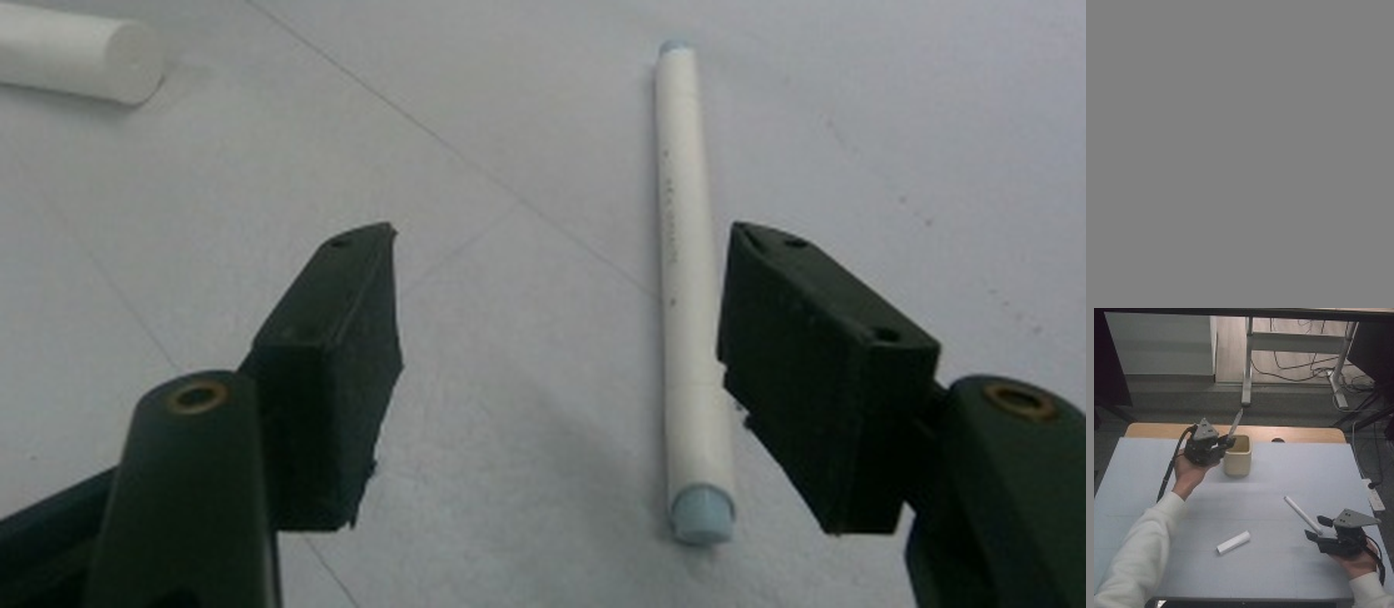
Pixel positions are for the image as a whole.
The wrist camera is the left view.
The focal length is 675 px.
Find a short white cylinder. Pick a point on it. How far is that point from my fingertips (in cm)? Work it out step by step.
Where the fingertips would meet: at (553, 274), depth ≈ 11.2 cm
Short white cylinder: at (10, 41), depth ≈ 19.5 cm
Forward = object depth - fingertip depth = 19.5 - 11.2 = 8.3 cm
Right of the fingertips ≈ -15.2 cm
Down from the fingertips ≈ -6.4 cm
Distance = sqrt(forward^2 + right^2 + down^2) = sqrt(8.3^2 + (-15.2)^2 + (-6.4)^2) = 18.5 cm
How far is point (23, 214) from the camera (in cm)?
18.1
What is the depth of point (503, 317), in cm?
16.1
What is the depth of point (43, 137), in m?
0.199
